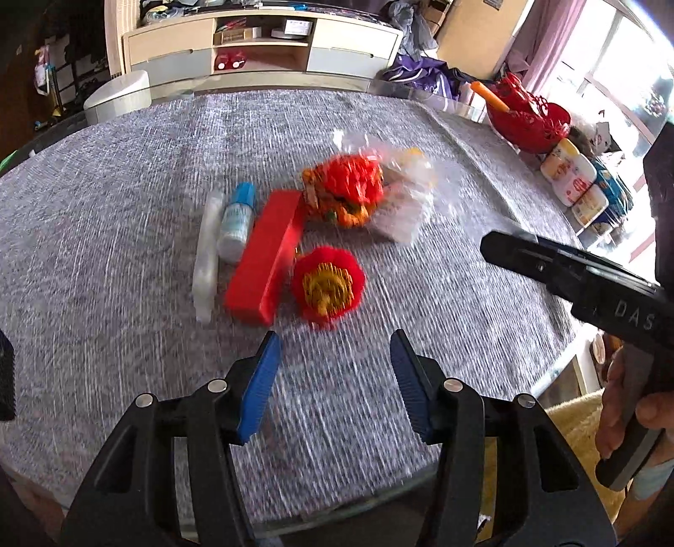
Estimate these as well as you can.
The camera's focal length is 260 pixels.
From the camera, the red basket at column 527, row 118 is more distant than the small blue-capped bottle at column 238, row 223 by 19 cm.
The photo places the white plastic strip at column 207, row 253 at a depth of 13 cm.
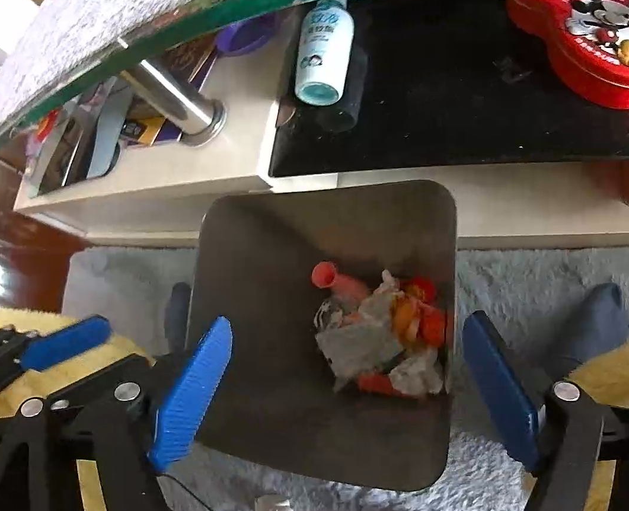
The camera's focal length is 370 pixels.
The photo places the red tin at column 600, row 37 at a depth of 16 cm.
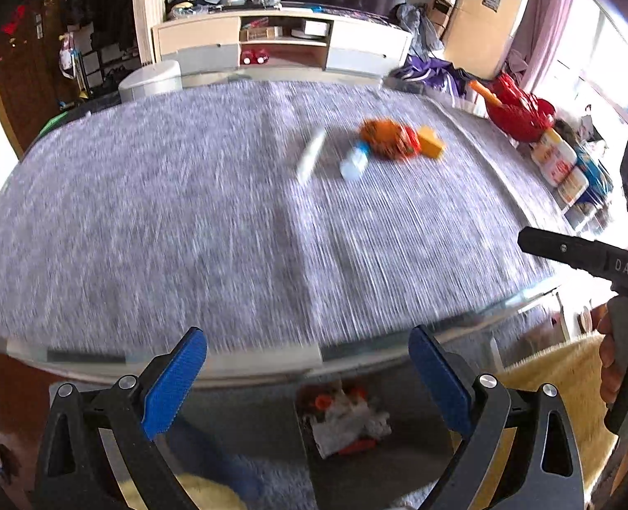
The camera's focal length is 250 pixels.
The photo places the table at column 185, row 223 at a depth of 18 cm.
